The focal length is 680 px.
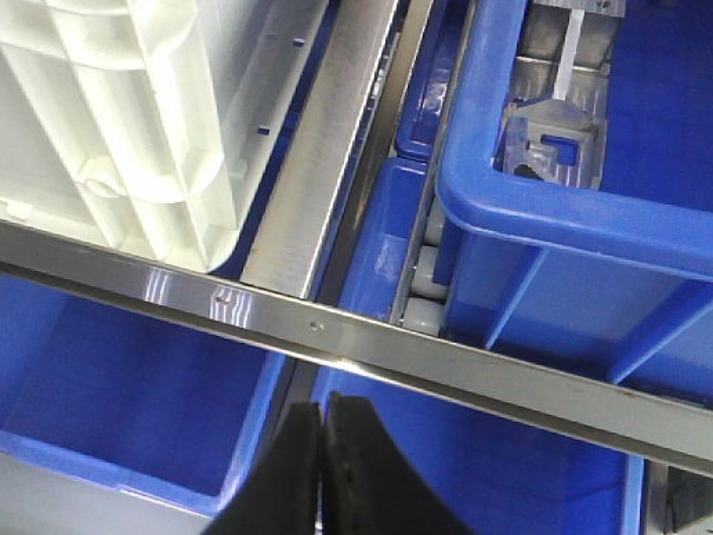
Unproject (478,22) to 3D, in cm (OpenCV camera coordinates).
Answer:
(4.7, -9.5, 26.9)

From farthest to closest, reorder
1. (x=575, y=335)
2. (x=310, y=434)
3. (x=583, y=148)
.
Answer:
(x=583, y=148), (x=575, y=335), (x=310, y=434)

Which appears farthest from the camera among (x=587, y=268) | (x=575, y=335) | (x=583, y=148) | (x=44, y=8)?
(x=583, y=148)

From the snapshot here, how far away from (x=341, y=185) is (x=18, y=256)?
178mm

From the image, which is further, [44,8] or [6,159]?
[6,159]

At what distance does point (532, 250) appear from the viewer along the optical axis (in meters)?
0.254

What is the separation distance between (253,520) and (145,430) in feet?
2.663

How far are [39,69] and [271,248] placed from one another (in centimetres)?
15.2

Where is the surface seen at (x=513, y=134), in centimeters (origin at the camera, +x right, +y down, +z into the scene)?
(9.3, -7.9, 41.2)

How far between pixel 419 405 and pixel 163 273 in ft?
1.883

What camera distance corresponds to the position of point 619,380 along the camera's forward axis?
1.152 ft

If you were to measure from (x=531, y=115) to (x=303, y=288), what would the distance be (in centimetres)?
19.2

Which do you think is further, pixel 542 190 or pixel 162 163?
pixel 162 163

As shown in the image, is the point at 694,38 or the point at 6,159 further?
the point at 694,38

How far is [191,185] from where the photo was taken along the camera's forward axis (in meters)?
0.310

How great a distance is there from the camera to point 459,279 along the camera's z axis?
30.6 centimetres

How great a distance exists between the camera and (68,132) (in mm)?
287

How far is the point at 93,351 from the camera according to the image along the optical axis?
33.93 inches

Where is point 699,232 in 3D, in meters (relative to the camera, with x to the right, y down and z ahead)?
(0.112, -0.011, 0.231)

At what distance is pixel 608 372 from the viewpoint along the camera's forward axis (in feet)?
1.191

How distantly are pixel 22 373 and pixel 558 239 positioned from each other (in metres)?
0.787

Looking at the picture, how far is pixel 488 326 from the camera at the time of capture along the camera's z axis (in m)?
0.350

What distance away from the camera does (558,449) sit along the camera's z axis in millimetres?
849
